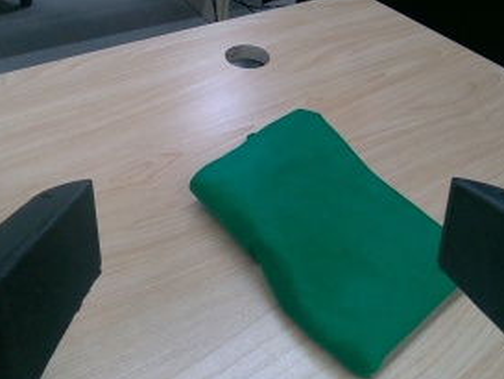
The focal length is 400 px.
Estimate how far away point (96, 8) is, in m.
1.75
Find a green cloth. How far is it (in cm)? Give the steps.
Location: (340, 239)
Endpoints: (237, 150), (417, 322)
Span in pixels = √((417 − 237)² + (322 − 150)²) = 249 px
True span ≈ 15.2 cm
Distance = focal length × true span ÷ span in pixels = 400 × 15.2 ÷ 249 = 24.4 cm
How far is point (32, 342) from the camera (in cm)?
6.7
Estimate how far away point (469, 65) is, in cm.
44.9
